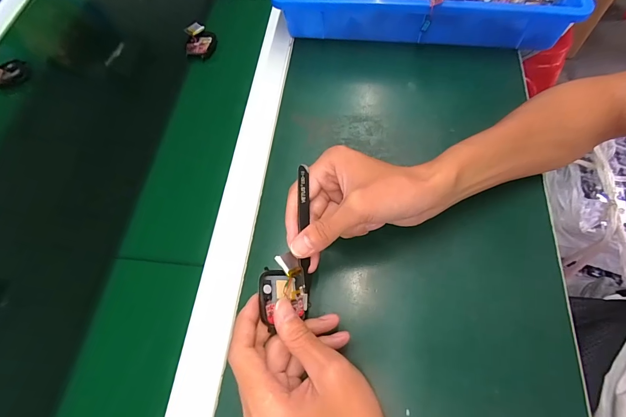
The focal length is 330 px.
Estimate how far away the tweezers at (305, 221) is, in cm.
27.8
